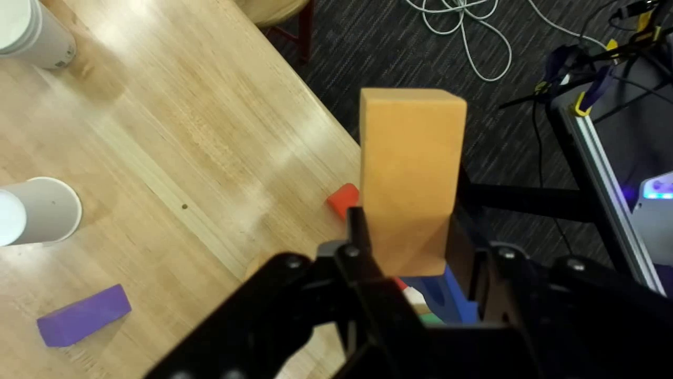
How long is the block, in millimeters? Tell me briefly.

82 mm.

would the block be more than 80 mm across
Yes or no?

No

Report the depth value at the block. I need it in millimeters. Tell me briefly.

158 mm, roughly.

